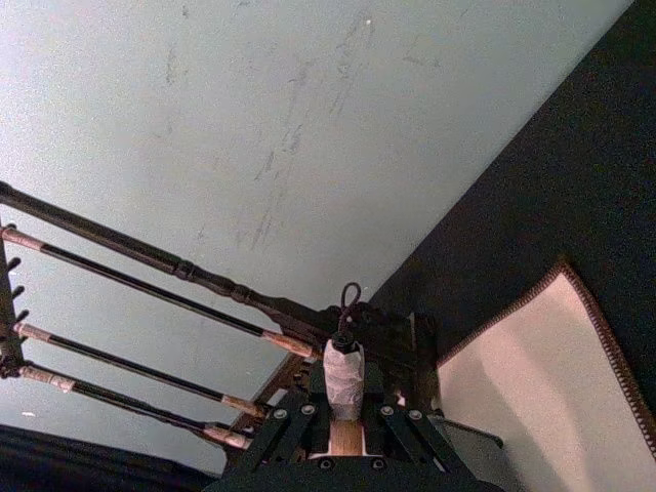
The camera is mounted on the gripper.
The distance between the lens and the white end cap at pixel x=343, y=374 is 136 millimeters.
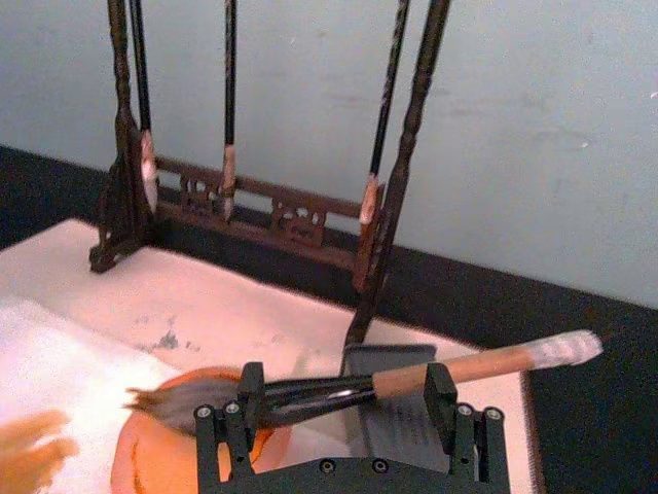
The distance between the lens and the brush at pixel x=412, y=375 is 222 millimeters.
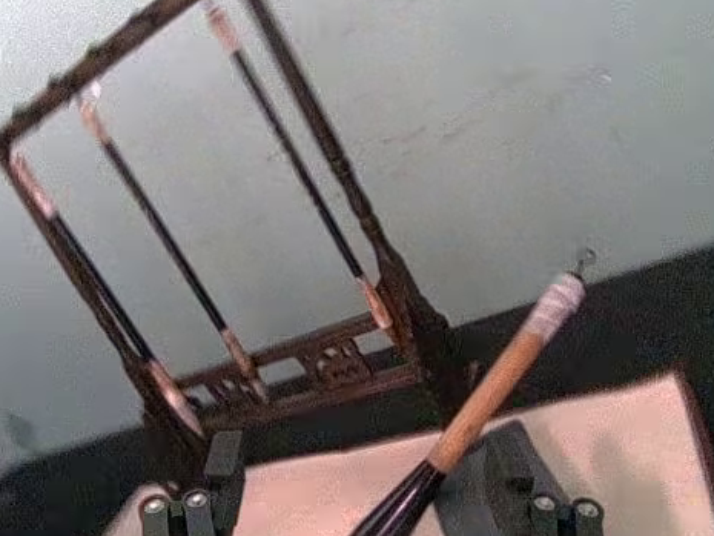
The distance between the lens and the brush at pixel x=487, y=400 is 299 millimeters.
